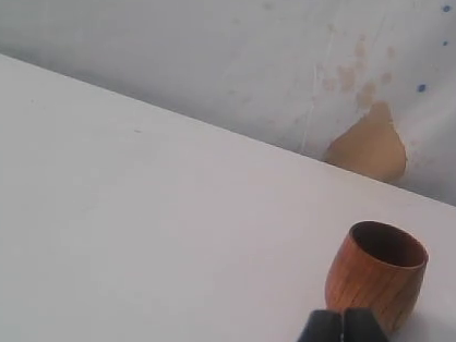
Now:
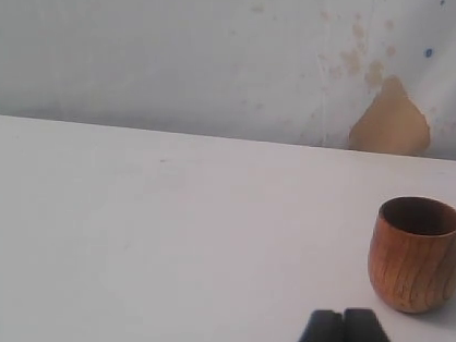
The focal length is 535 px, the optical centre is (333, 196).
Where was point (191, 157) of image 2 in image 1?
[167, 134]
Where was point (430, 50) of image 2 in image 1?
[423, 86]
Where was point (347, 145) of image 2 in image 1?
[324, 157]
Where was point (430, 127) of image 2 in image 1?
[407, 159]
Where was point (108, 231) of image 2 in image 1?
[69, 191]
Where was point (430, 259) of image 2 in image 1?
[390, 288]
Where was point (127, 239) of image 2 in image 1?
[87, 203]
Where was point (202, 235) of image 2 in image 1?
[165, 216]
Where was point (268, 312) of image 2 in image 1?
[219, 307]
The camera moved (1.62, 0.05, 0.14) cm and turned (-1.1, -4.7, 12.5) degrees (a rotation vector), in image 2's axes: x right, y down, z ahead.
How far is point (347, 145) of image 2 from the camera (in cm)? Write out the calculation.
In image 1: (324, 157)
Lens distortion: small
With the camera's turn undone = (324, 157) rotated by (1.1, 4.7, -12.5) degrees = (358, 145)
Parallax in x = 358 − 347 = 11 px
Pixels from centre = 358 − 333 = 25 px
Depth = (focal length × move right − pixels from centre × move ahead) / parallax = (535 × 1.62 − 25 × 0.14) / 11 = (866.7 − 3.5) / 11 = 863.2 / 11 = 78.5 cm
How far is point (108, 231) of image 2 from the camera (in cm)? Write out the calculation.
In image 1: (69, 191)
Lens distortion: small
With the camera's turn undone = (69, 191) rotated by (1.1, 4.7, -12.5) degrees = (125, 232)
Parallax in x = 125 − 108 = 17 px
Pixels from centre = 125 − 333 = -208 px
Depth = (focal length × move right − pixels from centre × move ahead) / parallax = (535 × 1.62 − (-208) × 0.14) / 17 = (866.7 − (-29.12)) / 17 = 895.82 / 17 = 52.7 cm
